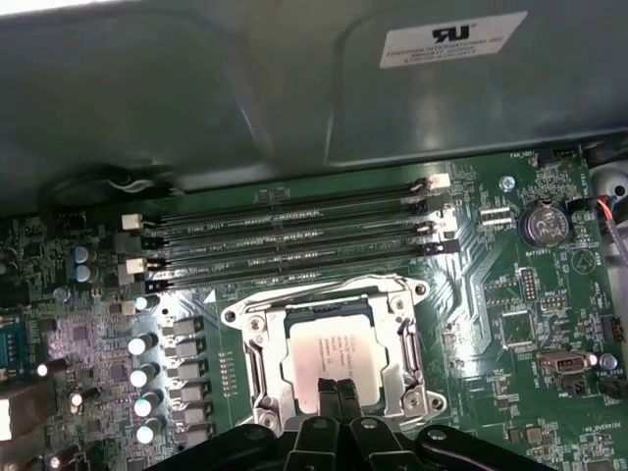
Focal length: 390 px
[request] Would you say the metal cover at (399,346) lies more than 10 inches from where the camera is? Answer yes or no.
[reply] No.
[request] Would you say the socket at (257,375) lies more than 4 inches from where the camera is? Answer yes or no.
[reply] Yes.
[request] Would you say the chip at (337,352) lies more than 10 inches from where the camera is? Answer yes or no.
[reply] No.
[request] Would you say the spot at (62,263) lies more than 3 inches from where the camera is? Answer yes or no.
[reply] Yes.
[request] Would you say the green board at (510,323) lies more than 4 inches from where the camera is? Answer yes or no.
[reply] Yes.
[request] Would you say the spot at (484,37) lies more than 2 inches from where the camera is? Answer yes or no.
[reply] Yes.
